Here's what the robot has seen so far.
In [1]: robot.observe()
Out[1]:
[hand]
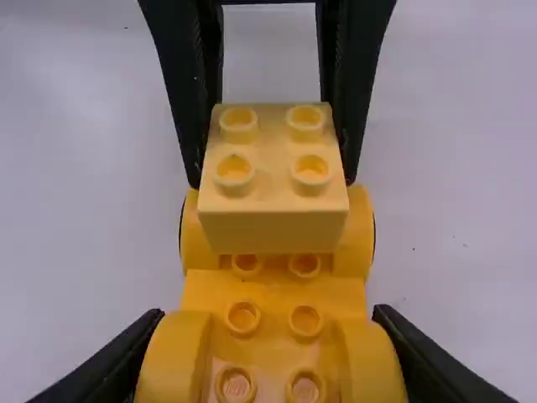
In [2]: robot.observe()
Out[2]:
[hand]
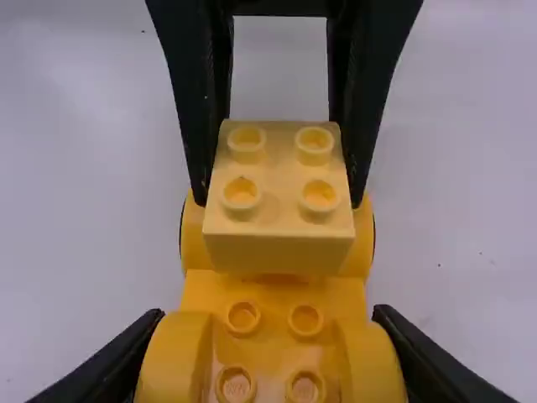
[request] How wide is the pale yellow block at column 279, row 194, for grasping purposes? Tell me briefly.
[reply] 3.2 cm or so.
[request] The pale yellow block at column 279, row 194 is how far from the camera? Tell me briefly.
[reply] 7.4 cm, roughly.
